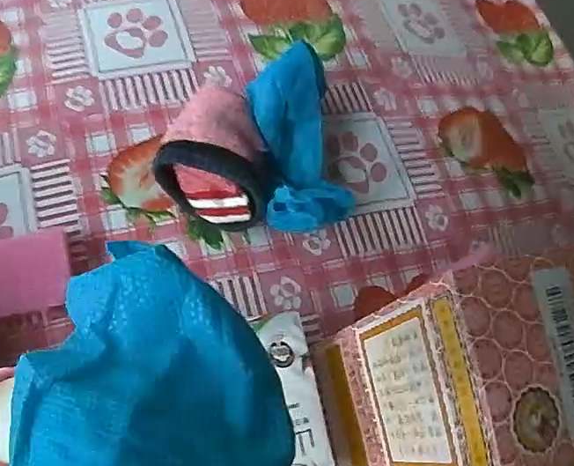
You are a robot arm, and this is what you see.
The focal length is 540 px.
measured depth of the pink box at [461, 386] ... 17 centimeters
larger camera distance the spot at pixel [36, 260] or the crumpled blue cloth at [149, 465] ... The spot at pixel [36, 260]
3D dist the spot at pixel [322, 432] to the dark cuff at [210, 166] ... 14 centimeters
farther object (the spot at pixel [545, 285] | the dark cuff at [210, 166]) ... The dark cuff at [210, 166]
